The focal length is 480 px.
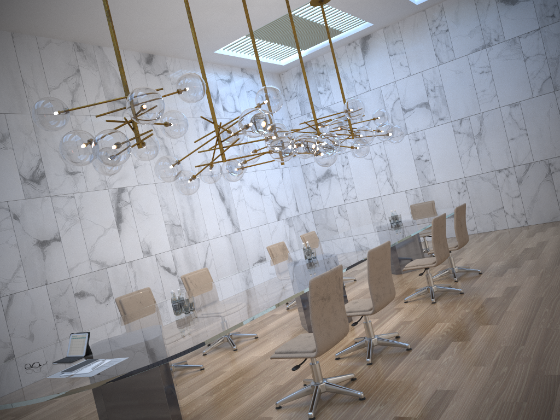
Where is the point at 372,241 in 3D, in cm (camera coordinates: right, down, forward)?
(120, 41, 634)

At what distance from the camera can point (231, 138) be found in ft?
18.4

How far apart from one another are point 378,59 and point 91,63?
20.9 feet

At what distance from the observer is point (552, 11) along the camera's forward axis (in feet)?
30.2

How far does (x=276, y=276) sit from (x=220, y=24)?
549cm

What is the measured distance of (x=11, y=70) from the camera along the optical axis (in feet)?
23.2

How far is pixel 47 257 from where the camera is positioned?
698 cm

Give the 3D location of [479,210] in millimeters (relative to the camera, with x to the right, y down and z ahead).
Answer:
(4314, 18, 10466)

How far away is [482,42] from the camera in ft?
32.8

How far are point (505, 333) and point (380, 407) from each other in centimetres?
157

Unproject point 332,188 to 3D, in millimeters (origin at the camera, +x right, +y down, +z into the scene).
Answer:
(1340, -540, 12439)

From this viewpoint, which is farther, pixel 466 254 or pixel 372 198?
pixel 372 198

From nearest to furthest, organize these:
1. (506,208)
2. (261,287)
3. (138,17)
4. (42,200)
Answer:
(261,287)
(42,200)
(138,17)
(506,208)

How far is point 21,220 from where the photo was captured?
22.3 feet

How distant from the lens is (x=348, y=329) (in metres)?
3.87

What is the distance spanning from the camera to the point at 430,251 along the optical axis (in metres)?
6.90

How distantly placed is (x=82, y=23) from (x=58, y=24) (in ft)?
1.13

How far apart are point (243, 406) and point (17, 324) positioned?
402 cm

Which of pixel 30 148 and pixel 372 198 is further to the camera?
pixel 372 198

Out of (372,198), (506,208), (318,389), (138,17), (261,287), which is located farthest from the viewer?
(372,198)

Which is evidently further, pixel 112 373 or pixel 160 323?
pixel 160 323

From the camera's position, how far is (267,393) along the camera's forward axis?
420 cm

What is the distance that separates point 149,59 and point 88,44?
128cm
